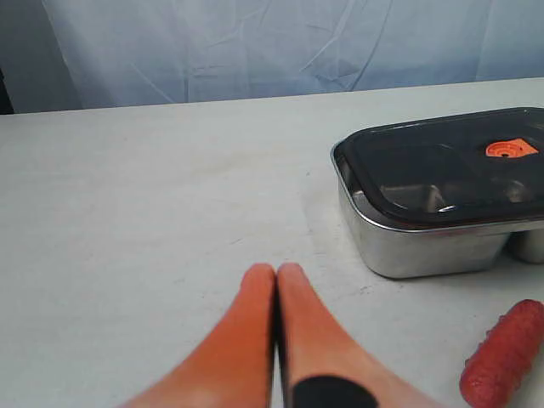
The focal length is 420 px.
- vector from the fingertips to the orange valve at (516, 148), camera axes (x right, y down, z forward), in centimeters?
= 19.9, -6.2, 22.6
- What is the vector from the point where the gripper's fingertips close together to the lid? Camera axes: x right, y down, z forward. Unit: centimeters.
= 14.3, -4.4, 21.5
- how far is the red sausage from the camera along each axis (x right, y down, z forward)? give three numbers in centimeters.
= 13.2, 10.8, 24.8
